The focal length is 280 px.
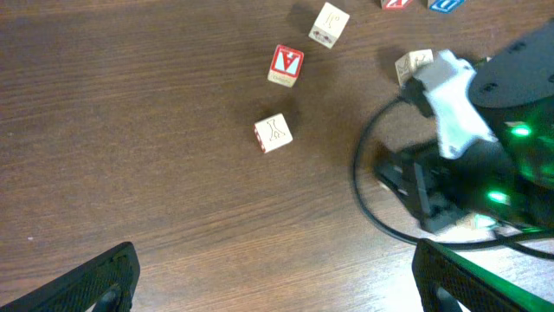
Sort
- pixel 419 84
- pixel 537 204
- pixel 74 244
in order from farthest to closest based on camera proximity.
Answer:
pixel 74 244
pixel 419 84
pixel 537 204

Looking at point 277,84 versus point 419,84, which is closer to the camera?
point 419,84

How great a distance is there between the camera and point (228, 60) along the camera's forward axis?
31.8 centimetres

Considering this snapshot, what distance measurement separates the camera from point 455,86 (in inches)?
8.37

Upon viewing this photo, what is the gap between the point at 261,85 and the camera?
32.0cm

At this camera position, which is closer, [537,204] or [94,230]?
[537,204]

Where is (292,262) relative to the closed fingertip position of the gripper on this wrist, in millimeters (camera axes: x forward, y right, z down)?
(214, 17, 83)

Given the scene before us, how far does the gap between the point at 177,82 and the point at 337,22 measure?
0.186 m

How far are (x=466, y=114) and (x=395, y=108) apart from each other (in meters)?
0.131

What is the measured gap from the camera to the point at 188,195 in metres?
0.301

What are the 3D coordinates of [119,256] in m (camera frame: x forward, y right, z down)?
(0.083, -0.047, 0.030)

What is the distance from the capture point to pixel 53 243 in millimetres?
281

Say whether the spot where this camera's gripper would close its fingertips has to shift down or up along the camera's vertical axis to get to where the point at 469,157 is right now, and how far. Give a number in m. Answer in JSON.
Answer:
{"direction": "up", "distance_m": 0.033}

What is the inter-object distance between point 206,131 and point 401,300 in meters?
0.294

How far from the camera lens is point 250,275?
303mm

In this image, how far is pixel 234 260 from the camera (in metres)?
0.302

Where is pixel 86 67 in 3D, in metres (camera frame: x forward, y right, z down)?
(0.298, -0.205, -0.096)

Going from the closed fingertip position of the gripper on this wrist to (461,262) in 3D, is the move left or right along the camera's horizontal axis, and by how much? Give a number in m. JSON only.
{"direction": "right", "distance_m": 0.050}

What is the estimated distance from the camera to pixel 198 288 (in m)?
0.295

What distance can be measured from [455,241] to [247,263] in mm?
250

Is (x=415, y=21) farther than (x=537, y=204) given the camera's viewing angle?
Yes

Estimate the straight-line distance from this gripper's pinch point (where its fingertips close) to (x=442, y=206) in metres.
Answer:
0.182

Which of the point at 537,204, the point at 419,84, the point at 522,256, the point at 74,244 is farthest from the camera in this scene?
the point at 522,256

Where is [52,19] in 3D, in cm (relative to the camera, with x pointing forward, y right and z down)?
(29.8, -24.1, -14.7)

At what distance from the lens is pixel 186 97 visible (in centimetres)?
30.9

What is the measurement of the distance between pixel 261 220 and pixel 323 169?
9.0 centimetres

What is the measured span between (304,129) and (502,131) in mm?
208
